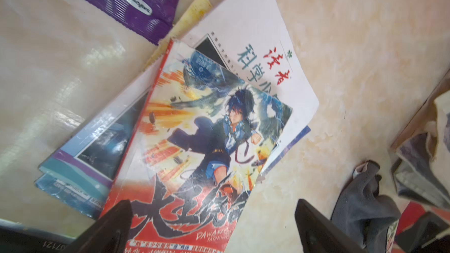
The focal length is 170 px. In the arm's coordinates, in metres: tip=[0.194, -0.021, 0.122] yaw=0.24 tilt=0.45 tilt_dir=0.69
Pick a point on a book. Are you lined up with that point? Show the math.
Book: at (210, 125)
Where the gripper would land: (181, 145)
Error right in the picture: about 0.029 m
Error up in the picture: about 0.014 m
Picture right, in the arm's axes = (cos(yaw), sin(yaw)) = (cos(0.24), sin(0.24)) = (0.971, 0.238)
Picture up, in the arm's axes = (-sin(yaw), cos(yaw)) = (-0.238, 0.971)
Move = error right * picture right + error up * picture up = 0.029 * (0.971, 0.238) + 0.014 * (-0.238, 0.971) = (0.025, 0.020) m
New position = tip + move = (0.194, -0.021) + (0.025, 0.020) = (0.219, -0.001) m
Distance to move = sqrt(0.025^2 + 0.020^2) = 0.032 m
Lined up (within 0.02 m)? 0.032 >= 0.02, so no
